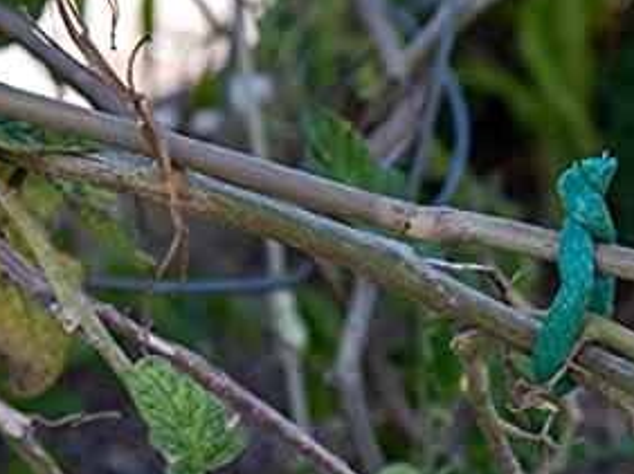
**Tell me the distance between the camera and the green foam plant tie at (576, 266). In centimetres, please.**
It's 85.6 cm away.

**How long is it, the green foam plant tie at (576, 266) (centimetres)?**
7.5 cm end to end.

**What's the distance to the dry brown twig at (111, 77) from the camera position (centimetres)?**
Somewhere near 86.4 cm.

